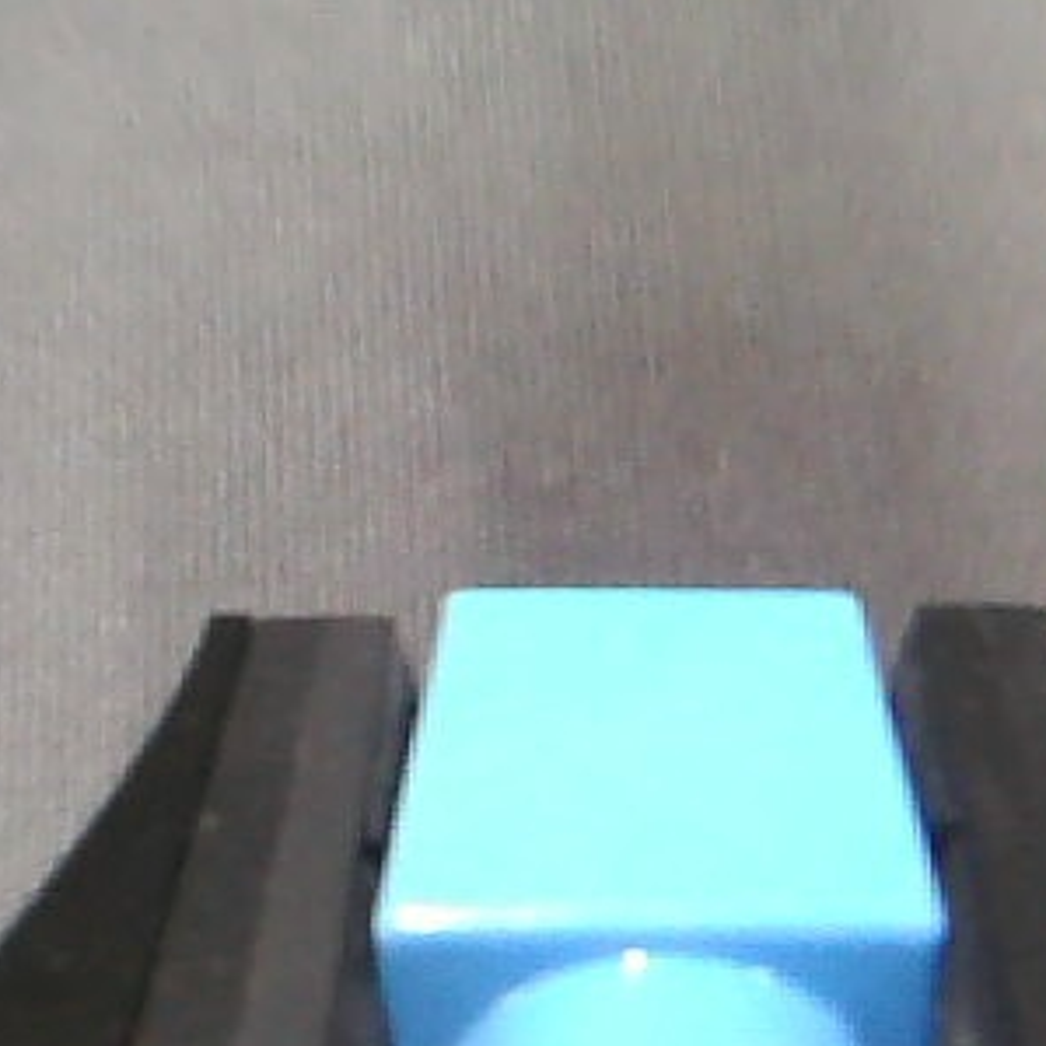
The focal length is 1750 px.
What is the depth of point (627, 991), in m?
0.084
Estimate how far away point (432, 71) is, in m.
0.278
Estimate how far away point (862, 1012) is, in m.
0.086
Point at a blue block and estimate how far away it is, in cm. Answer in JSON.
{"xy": [659, 914], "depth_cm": 8.5}
